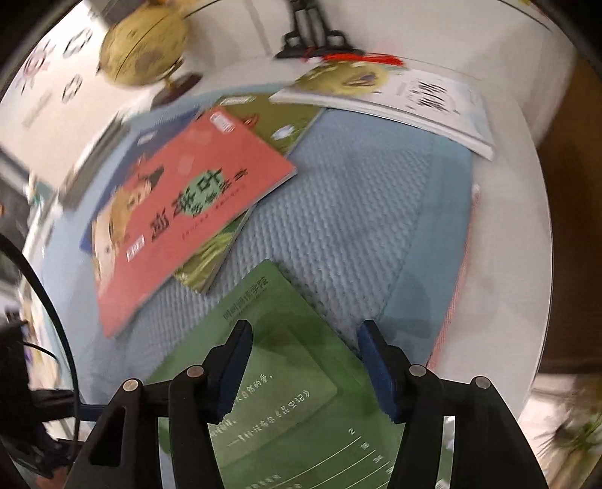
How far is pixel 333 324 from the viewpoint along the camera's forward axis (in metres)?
0.119

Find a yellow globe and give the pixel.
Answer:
(143,41)

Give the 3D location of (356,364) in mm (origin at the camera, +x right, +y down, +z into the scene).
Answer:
(27, 50, 108)

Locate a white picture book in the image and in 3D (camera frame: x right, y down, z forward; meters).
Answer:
(414, 94), at (0.108, -0.165, 0.158)

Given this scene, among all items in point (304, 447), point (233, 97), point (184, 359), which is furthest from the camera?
point (233, 97)

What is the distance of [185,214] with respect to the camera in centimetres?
15.8

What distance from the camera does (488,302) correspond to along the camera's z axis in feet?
0.325

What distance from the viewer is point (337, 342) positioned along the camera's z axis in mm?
113

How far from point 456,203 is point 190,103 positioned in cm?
36.9

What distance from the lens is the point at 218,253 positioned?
0.144 metres

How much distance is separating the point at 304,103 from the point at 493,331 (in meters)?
0.234

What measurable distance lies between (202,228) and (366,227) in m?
0.110

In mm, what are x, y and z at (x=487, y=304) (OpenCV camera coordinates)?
(105, 22, 99)

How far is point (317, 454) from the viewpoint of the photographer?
94 millimetres

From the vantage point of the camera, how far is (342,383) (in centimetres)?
10.6

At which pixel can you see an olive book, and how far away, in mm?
(271,116), 186 mm

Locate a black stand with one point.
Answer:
[312,34]

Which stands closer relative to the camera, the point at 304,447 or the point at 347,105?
the point at 304,447

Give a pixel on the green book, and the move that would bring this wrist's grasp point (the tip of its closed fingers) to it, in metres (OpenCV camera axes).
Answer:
(271, 320), offset (-0.018, -0.007, -0.006)

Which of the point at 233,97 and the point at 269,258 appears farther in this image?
the point at 233,97

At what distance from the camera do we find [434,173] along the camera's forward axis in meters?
0.126

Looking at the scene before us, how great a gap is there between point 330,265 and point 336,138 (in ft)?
0.332
